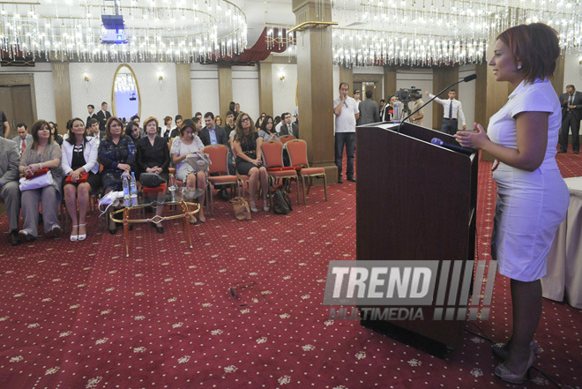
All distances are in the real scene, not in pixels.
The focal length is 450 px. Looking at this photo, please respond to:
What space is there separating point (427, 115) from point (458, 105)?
10.1m

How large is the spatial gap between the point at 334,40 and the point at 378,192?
12.5 meters

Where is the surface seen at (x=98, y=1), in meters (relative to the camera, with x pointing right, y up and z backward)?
(-4.31, 4.31, -9.98)

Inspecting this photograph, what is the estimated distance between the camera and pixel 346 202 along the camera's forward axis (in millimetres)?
6555

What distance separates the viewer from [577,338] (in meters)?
2.49

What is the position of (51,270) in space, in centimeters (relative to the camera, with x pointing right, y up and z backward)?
(-218, -69, -406)

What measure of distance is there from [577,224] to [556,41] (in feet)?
4.65

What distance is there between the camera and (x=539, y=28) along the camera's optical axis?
1.84 meters

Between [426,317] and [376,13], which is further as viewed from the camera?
[376,13]

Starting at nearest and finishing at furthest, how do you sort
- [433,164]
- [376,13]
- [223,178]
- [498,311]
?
[433,164] → [498,311] → [223,178] → [376,13]

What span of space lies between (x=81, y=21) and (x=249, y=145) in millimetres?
7273

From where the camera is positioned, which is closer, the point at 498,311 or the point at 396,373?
the point at 396,373

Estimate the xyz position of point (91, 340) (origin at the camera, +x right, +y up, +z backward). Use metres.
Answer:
(-1.21, -0.88, -2.70)

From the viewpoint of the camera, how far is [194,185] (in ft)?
19.1

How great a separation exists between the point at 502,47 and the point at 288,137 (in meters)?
6.64

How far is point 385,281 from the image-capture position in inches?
95.7

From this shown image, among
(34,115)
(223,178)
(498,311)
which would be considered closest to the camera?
(498,311)

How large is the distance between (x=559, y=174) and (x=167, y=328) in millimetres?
2327

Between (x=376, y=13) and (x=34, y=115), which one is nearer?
(x=376, y=13)

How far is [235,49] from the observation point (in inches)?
514

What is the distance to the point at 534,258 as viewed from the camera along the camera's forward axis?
6.37 ft

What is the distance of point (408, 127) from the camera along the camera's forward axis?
2.52m

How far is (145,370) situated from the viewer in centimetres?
233
